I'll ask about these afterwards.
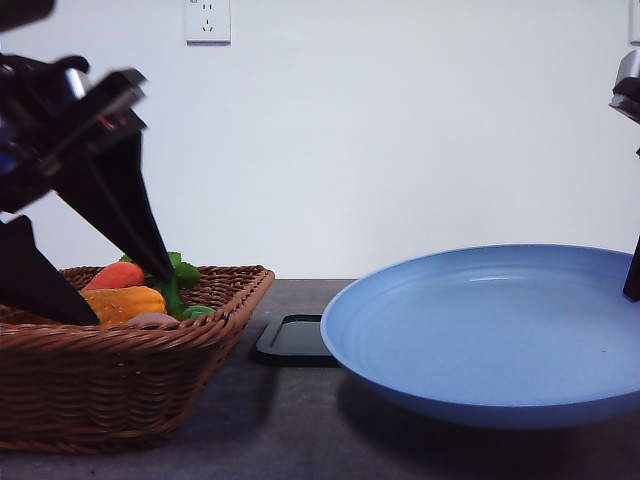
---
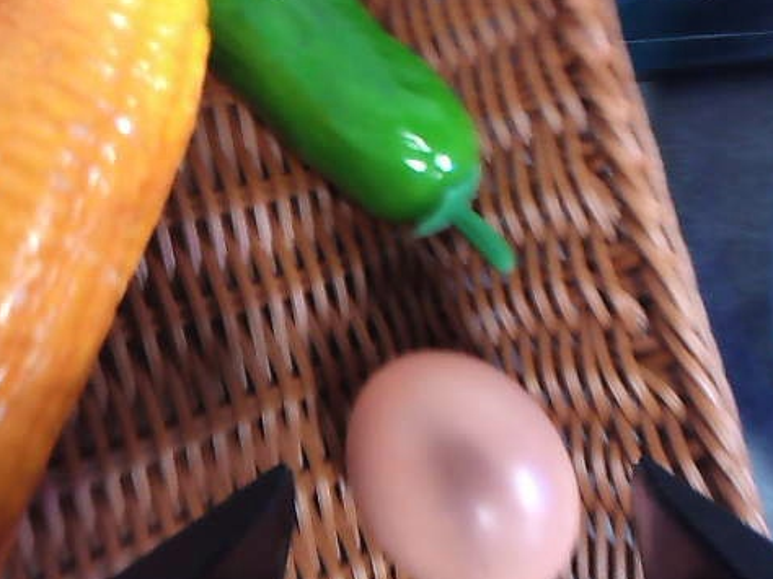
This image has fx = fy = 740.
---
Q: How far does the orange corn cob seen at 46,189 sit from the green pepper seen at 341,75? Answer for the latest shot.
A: 6 centimetres
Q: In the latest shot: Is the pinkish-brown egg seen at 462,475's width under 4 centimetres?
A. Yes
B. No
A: B. No
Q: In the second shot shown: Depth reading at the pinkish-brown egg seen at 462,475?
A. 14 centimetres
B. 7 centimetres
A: A. 14 centimetres
